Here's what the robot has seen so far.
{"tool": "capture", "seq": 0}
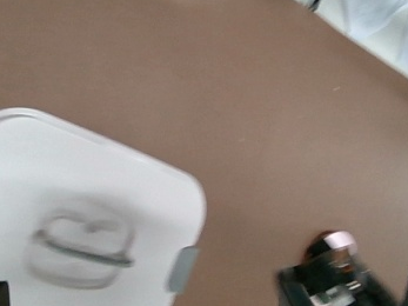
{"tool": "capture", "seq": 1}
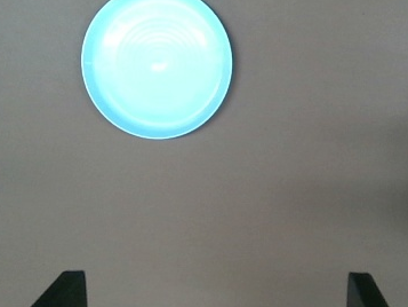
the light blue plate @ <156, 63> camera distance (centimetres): 55.4
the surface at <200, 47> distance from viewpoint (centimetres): 54.1
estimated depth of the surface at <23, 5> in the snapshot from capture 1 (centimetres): 56.9
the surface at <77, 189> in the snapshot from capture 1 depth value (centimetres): 60.6
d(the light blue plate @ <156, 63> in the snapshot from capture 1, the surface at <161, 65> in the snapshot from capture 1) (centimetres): 0.8
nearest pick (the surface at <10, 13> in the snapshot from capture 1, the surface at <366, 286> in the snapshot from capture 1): surface at <366, 286> in the snapshot from capture 1
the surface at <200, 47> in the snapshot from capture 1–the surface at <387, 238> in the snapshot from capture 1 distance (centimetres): 34.3
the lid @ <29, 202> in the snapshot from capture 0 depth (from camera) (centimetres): 45.8
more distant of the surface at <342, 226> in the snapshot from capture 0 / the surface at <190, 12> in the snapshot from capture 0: surface at <342, 226> in the snapshot from capture 0
